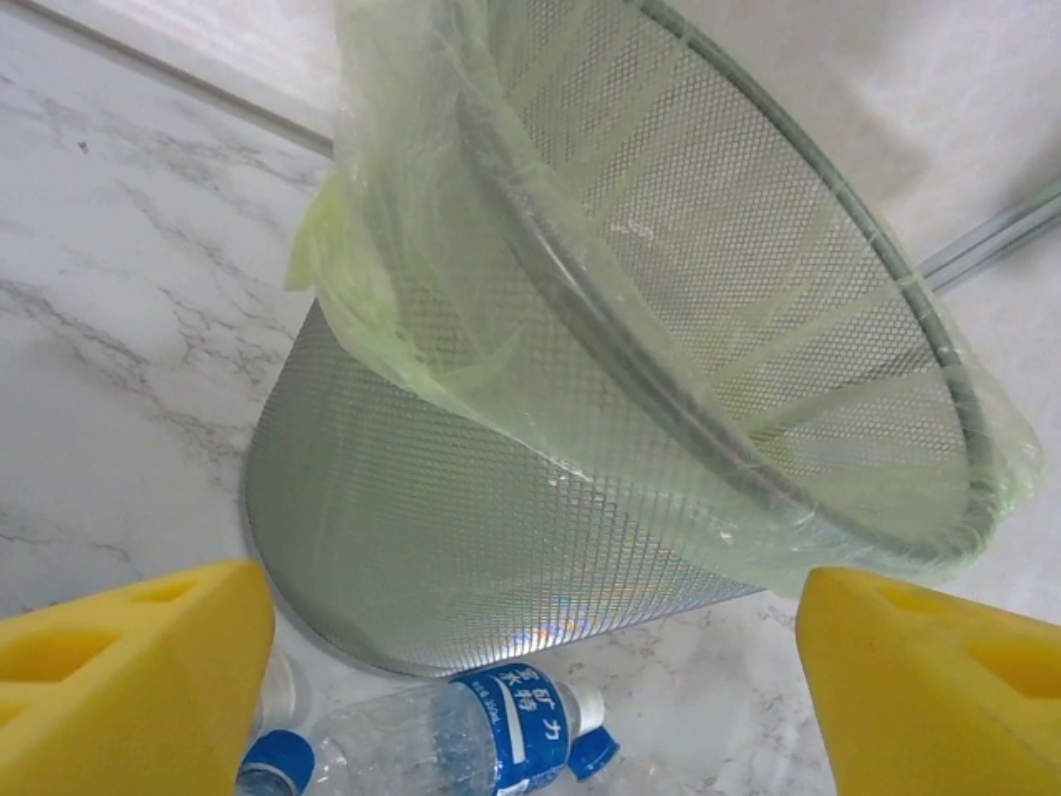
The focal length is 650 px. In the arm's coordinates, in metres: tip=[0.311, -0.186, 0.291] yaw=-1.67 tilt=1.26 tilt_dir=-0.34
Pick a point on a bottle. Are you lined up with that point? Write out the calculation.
Bottle: at (491, 730)
Where the gripper would land, going straight down: (150, 785)
Offset right in the image ≈ 0.132 m
Offset up in the image ≈ 0.028 m
Image right, in the arm's axes = (cos(yaw), sin(yaw)) = (cos(-1.67), sin(-1.67)) = (-0.099, -0.995)
Image up, in the arm's axes = (-sin(yaw), cos(yaw)) = (0.995, -0.099)
Move = offset right * image right + offset up * image up = 0.132 * (-0.099, -0.995) + 0.028 * (0.995, -0.099) = (0.015, -0.134) m
Goal = tip + move = (0.311, -0.186) + (0.015, -0.134) = (0.326, -0.320) m
Length of the move = sqrt(0.015^2 + (-0.134)^2) = 0.135 m
Lined up (within 0.02 m)? 0.135 >= 0.02, so no
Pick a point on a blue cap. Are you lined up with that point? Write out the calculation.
Blue cap: at (594, 750)
Where the gripper would land, going straight down: (150, 785)
Offset right in the image ≈ 0.222 m
Offset up in the image ≈ 0.033 m
Image right, in the arm's axes = (cos(yaw), sin(yaw)) = (cos(-1.67), sin(-1.67)) = (-0.099, -0.995)
Image up, in the arm's axes = (-sin(yaw), cos(yaw)) = (0.995, -0.099)
Move = offset right * image right + offset up * image up = 0.222 * (-0.099, -0.995) + 0.033 * (0.995, -0.099) = (0.011, -0.224) m
Goal = tip + move = (0.311, -0.186) + (0.011, -0.224) = (0.322, -0.410) m
Length of the move = sqrt(0.011^2 + (-0.224)^2) = 0.224 m
Lined up (within 0.02 m)? 0.224 >= 0.02, so no
